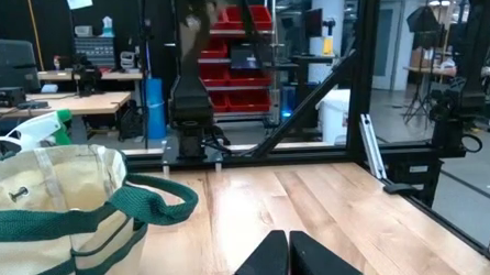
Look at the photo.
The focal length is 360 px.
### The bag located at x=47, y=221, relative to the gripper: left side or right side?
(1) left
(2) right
1

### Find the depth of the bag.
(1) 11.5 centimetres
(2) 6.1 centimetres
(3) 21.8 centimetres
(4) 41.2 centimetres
3

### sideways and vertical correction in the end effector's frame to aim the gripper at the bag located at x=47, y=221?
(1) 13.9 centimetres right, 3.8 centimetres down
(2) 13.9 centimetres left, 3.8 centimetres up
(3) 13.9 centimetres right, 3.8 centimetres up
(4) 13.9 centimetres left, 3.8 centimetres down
4

